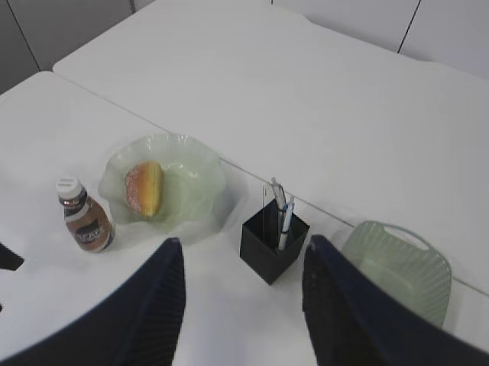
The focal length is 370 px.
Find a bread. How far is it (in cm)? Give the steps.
Position in the image: (145, 178)
Opposite edges: (126, 189), (161, 189)
Size in the image = 161 − 126 = 35 px
Real size ≈ 5.8 cm
Depth = focal length × real size / size in the image = 370 × 5.8 / 35 = 61.3 cm
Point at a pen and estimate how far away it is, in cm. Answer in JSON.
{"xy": [284, 234], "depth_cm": 57.1}
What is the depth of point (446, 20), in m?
0.932
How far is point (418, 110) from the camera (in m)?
0.874
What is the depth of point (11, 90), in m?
0.879
